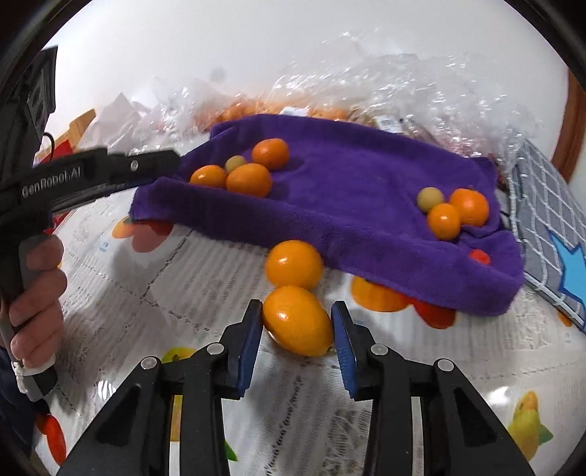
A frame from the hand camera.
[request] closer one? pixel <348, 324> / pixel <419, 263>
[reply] pixel <348, 324>
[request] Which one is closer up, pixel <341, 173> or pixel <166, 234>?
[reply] pixel <166, 234>
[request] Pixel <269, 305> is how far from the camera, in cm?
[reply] 11.2
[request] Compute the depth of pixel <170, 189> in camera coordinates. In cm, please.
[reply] 17.4
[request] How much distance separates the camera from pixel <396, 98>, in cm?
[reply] 28.0
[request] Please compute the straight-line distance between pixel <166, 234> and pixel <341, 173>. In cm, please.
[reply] 18.9
